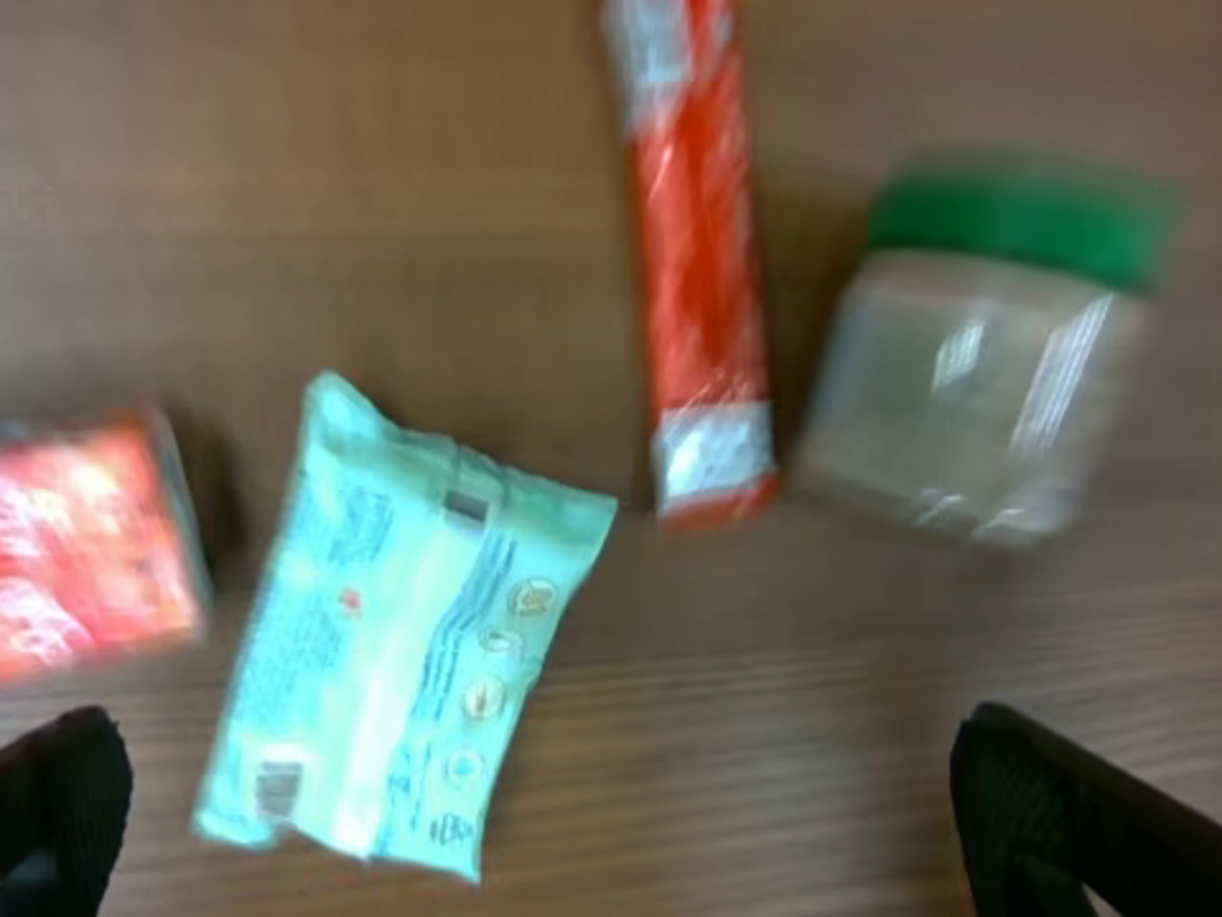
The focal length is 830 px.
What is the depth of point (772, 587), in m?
0.25
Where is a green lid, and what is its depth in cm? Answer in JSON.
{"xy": [1042, 212], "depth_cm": 18.3}
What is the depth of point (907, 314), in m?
0.19
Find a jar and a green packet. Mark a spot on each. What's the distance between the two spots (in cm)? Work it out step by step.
Jar: at (991, 319), depth ~ 17.8 cm
Green packet: at (436, 546), depth ~ 19.1 cm
Difference across the image ~ 13.1 cm
Depth difference = 19.1 - 17.8 = 1.3 cm
Distance = sqrt(difference across the image**2 + depth difference**2) = sqrt(13.1**2 + 1.3**2) = 13.2 cm
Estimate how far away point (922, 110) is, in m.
0.23
